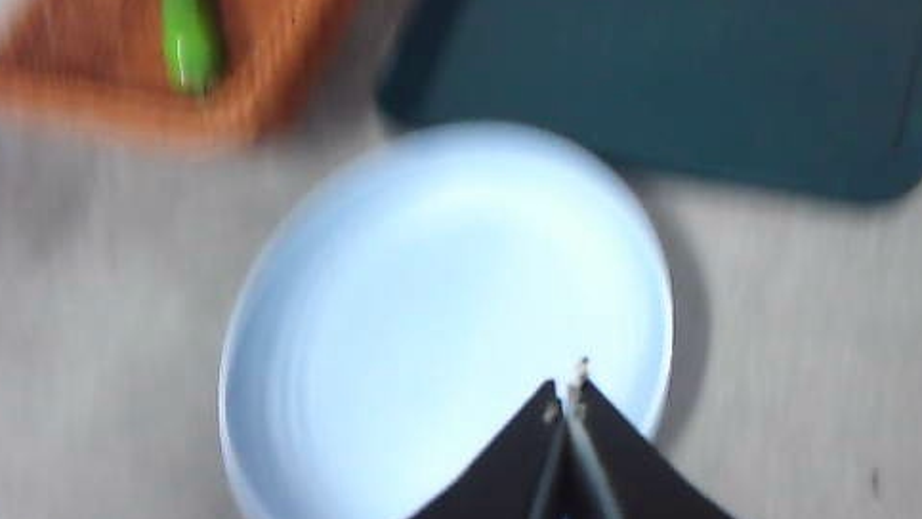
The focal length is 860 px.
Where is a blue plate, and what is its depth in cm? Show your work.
Pixel: (419, 315)
Edge pixels: (218, 412), (658, 237)
Apparent size = √((658 - 218)² + (412 - 237)²) = 474 px
Real size ≈ 20.7 cm
Depth = focal length × real size / apparent size = 860 × 20.7 / 474 = 37.6 cm
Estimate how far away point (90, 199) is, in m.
0.48
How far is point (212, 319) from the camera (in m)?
0.42
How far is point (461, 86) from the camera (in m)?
0.43
